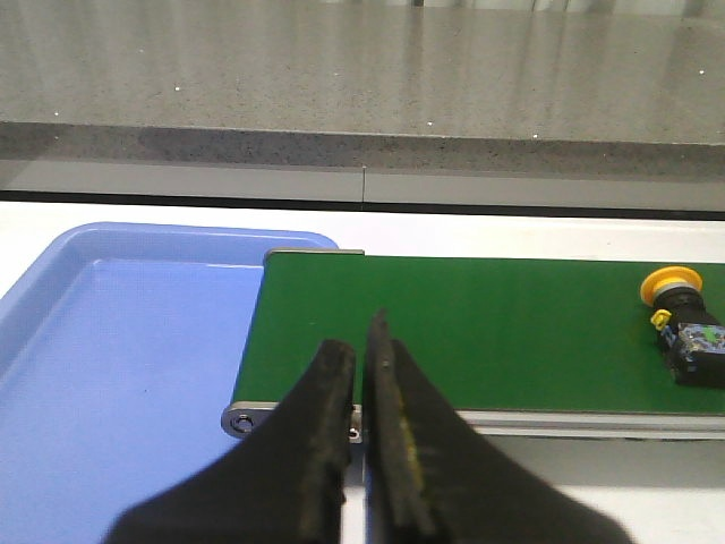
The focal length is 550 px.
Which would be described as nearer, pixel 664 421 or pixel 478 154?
pixel 664 421

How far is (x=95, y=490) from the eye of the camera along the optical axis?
342 mm

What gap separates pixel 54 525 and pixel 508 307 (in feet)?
1.028

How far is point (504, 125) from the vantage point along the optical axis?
23.70 inches

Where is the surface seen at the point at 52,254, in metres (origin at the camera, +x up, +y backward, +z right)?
(-0.007, -0.493, -0.274)

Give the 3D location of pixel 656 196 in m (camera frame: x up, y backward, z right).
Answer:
(0.055, -0.610, 0.319)

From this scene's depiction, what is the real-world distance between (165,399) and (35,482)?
9.0cm

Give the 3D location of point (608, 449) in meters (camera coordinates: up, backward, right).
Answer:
(-0.138, -0.382, 0.167)

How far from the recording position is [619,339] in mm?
372

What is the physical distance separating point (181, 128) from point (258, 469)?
1.821 ft

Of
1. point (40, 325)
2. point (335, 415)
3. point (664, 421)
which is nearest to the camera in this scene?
point (335, 415)

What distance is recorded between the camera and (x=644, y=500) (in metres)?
0.352

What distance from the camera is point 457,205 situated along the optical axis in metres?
0.626

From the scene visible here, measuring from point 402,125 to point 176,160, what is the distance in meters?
0.246

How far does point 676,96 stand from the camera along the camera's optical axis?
26.86 inches

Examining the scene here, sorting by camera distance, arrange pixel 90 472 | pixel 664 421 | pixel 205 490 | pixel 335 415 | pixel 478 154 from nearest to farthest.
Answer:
1. pixel 205 490
2. pixel 335 415
3. pixel 664 421
4. pixel 90 472
5. pixel 478 154

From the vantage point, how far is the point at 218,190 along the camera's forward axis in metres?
0.622

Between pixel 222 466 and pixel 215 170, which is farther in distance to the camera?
pixel 215 170

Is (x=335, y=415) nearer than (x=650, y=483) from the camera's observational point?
Yes

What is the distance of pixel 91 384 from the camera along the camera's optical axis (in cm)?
41.0

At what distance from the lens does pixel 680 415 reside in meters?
0.324

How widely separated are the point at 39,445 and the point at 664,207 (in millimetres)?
625

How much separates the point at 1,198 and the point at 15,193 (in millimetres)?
18
